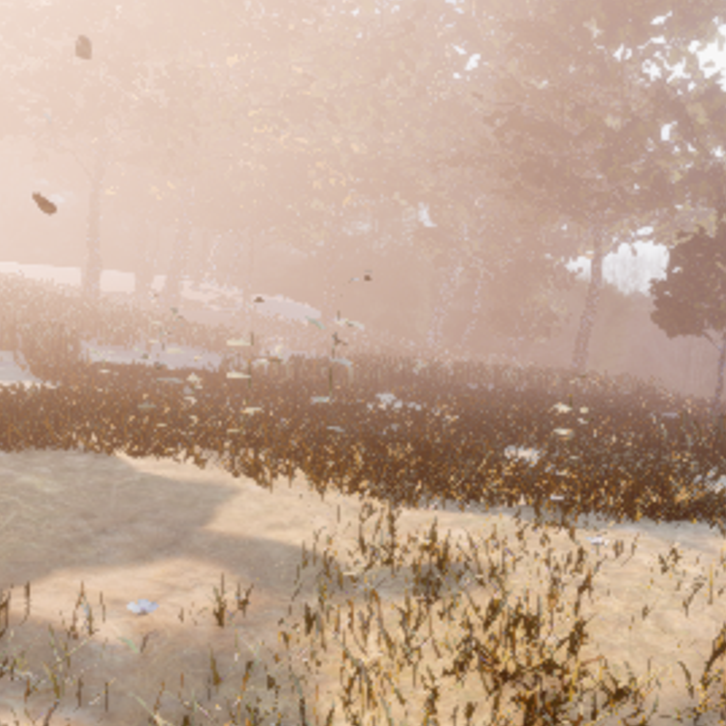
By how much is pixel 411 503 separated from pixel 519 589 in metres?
2.98

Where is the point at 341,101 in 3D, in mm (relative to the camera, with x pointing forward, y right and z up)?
(57729, -1335, 17425)

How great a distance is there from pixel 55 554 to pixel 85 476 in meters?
2.49

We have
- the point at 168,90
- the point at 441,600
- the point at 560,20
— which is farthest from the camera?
the point at 560,20

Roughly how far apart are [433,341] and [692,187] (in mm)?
33272

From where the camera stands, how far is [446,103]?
6125cm

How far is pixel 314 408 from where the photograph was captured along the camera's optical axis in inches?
738

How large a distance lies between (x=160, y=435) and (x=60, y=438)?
166 centimetres

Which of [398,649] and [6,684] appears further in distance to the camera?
[398,649]

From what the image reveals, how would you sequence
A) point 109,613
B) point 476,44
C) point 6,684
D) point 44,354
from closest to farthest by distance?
point 6,684, point 109,613, point 44,354, point 476,44

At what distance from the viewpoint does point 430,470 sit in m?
11.1

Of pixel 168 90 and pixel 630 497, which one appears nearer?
pixel 630 497

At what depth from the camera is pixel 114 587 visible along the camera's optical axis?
25.5 feet

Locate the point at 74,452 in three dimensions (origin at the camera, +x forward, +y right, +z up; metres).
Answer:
(11.79, -3.87, -1.20)

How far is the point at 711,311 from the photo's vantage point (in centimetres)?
3777

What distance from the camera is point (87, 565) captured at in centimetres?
814

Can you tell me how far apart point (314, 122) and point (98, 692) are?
2288 inches

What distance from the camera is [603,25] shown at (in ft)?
157

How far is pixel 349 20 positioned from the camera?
55.2 meters

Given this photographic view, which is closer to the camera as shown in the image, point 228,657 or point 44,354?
point 228,657

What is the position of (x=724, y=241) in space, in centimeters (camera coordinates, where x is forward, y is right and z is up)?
(3704, 1579, 530)

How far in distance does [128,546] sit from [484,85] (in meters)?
69.3

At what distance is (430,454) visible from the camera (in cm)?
1218
